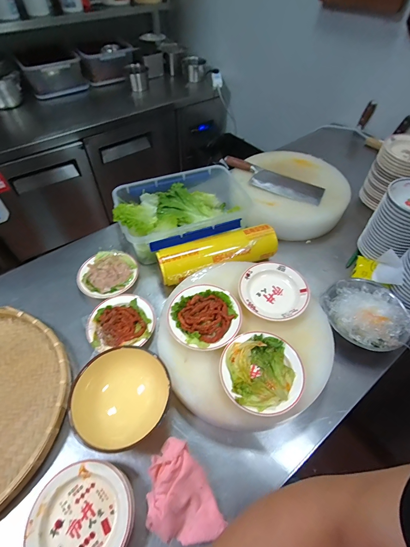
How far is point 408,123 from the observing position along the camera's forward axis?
1534 millimetres

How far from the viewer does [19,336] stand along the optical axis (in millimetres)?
657

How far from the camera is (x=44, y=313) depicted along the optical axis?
71.9 cm

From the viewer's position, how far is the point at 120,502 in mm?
458

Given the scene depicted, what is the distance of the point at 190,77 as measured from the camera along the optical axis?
1592 mm

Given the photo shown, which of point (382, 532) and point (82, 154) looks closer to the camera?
point (382, 532)

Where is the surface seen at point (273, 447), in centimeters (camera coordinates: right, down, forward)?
(13.6, 34.6, 56.1)

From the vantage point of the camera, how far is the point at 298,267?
832mm

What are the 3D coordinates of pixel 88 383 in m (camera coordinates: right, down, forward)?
(-0.218, 0.206, 0.529)

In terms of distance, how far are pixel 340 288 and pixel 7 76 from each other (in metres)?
1.590

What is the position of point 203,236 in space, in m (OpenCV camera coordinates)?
(-0.004, -0.101, 0.768)

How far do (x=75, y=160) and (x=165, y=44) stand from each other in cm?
79.8

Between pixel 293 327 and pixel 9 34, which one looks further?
pixel 9 34

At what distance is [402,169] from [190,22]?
1.416 metres

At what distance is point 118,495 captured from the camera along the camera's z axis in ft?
1.516

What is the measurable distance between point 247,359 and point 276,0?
143.1 centimetres

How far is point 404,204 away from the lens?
0.718 m

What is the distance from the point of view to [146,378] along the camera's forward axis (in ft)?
1.818

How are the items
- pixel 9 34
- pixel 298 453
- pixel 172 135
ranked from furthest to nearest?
pixel 172 135 → pixel 9 34 → pixel 298 453

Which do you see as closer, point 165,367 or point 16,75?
point 165,367

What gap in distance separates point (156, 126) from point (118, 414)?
171.6cm

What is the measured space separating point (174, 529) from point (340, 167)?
167.6 cm

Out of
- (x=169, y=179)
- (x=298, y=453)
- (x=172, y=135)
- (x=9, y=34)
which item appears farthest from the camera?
(x=172, y=135)
